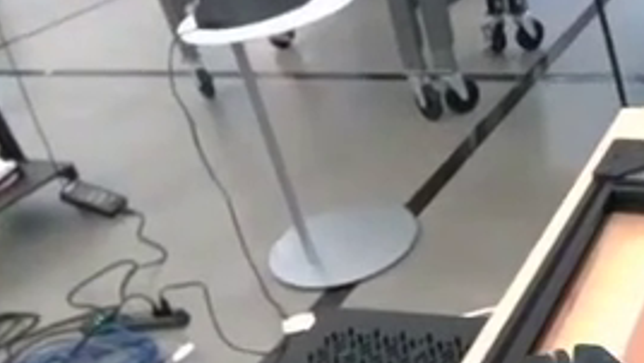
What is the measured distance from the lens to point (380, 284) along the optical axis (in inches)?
74.16

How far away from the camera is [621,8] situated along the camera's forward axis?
3.066 metres

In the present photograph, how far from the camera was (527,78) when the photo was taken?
2732 mm

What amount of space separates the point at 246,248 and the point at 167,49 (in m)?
1.900

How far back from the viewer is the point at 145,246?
2364 millimetres

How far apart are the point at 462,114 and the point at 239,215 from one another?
0.813 meters

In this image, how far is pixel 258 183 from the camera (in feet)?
8.311

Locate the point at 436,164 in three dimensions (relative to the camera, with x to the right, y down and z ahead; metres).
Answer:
(0.348, -0.051, 2.352)

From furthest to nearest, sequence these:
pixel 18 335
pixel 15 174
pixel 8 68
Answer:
pixel 8 68
pixel 15 174
pixel 18 335

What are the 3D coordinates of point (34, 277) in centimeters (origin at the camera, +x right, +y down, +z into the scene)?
(-77.7, 27.6, 236.4)

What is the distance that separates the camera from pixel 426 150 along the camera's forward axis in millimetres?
2454

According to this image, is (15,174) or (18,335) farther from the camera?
(15,174)

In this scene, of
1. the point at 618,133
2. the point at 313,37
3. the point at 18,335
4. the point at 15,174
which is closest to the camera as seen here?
the point at 618,133

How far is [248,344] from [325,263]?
31.0 cm

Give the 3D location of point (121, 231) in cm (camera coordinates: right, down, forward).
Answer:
(-57.5, 15.7, 248.3)

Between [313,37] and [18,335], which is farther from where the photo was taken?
[313,37]

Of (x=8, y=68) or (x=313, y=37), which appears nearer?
(x=313, y=37)

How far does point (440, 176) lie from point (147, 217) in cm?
90.4

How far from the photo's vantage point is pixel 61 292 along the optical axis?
88.75 inches

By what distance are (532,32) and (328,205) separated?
1.149 m

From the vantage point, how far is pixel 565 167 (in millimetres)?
2133

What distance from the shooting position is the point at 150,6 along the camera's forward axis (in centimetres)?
453.2

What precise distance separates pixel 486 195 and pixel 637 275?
1.639m
